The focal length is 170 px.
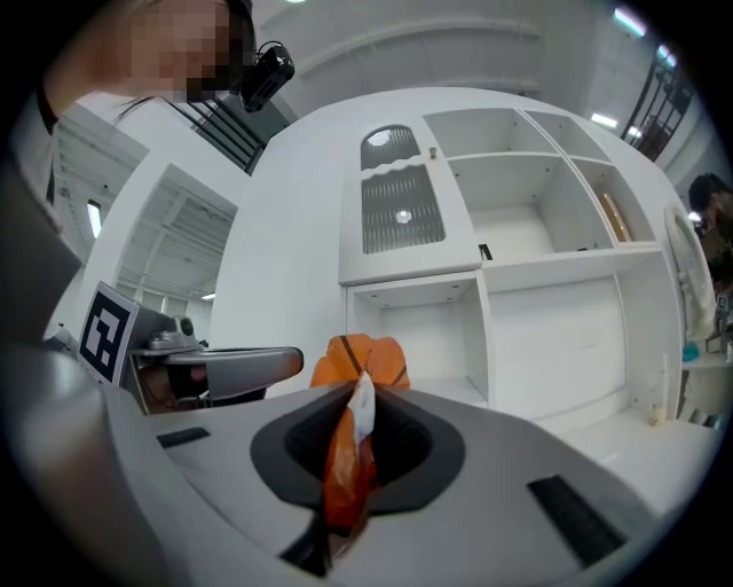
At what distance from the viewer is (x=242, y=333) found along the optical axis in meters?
0.843

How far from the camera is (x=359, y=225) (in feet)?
1.314

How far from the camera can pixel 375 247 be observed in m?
0.372

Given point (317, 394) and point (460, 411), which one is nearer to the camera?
point (460, 411)

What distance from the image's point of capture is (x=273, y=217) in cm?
101.3

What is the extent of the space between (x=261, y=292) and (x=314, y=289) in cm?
37.5

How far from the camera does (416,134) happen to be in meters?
0.420

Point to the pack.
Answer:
(345, 453)

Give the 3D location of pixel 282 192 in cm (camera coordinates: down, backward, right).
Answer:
(-72.5, -106.8, -61.6)

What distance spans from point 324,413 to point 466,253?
1.084 feet

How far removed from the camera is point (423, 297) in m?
0.430

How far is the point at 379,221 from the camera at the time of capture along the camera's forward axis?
0.385 m

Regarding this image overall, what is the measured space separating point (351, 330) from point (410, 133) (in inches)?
24.44

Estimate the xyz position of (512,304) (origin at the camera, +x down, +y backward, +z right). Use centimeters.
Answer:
(3.6, -44.1, 44.7)

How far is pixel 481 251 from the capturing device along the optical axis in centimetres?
51.4

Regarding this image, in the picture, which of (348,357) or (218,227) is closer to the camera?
(348,357)

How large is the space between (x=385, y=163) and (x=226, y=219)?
2.067m

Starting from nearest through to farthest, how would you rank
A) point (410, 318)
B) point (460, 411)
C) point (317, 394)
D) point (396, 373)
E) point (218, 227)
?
point (460, 411), point (317, 394), point (396, 373), point (410, 318), point (218, 227)
